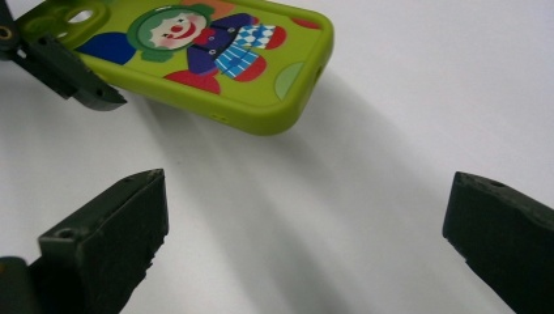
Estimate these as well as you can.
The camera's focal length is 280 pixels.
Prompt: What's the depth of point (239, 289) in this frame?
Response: 15.0 centimetres

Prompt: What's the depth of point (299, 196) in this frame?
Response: 17.1 centimetres

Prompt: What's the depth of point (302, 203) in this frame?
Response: 16.9 centimetres

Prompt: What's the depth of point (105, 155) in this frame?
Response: 20.0 centimetres

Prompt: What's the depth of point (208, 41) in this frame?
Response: 13.5 centimetres

